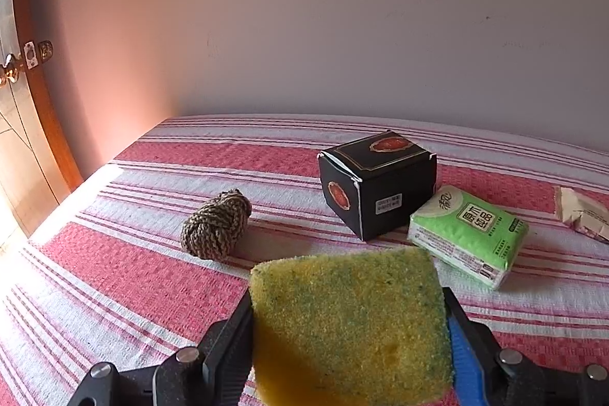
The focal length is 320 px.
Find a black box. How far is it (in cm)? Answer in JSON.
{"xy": [377, 183], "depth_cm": 18.9}
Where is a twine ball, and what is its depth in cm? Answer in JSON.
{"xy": [215, 222], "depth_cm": 18.8}
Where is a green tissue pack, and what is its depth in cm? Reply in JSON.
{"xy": [470, 235], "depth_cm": 17.3}
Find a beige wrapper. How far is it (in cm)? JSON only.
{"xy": [589, 214], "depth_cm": 19.1}
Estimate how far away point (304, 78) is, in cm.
38.6
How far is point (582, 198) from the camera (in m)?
0.20
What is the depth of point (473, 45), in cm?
30.5
